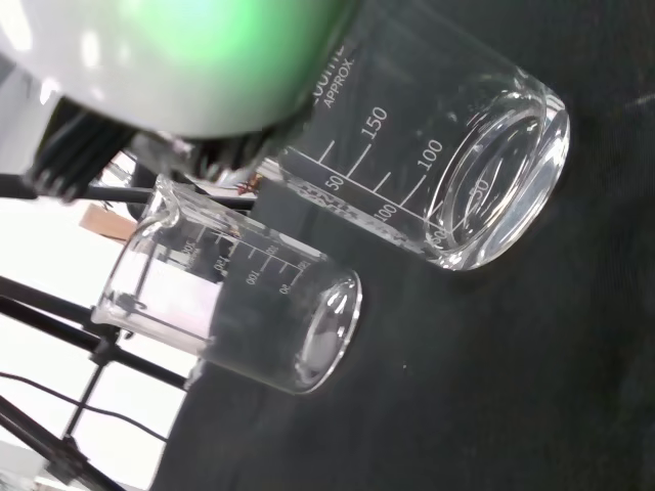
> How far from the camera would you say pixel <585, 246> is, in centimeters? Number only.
14.9
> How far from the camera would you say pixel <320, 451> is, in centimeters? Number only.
23.4
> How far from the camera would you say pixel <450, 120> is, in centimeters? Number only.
16.4
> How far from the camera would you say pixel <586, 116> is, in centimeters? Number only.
17.3
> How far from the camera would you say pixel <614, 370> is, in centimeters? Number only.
12.4
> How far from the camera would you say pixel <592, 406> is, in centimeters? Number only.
12.5
